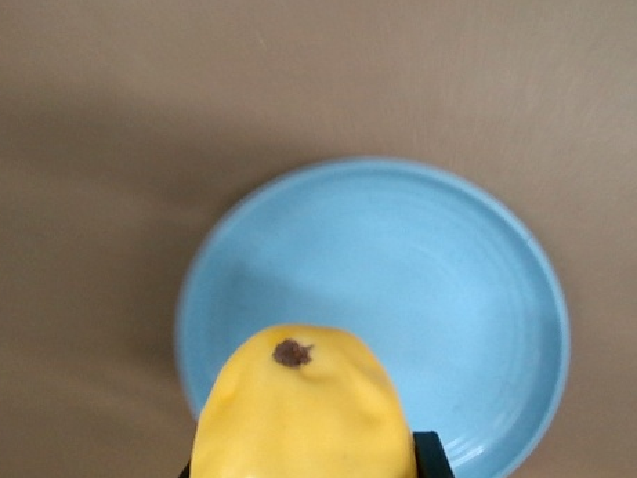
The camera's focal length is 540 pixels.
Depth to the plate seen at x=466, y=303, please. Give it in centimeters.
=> 27.0cm
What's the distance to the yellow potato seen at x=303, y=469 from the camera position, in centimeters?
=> 11.7cm
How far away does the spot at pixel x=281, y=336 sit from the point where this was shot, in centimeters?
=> 14.2cm
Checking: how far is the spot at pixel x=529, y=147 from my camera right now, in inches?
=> 10.1in
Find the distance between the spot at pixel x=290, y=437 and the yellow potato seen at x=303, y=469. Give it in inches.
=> 0.3in
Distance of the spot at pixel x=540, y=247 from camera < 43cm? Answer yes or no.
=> yes
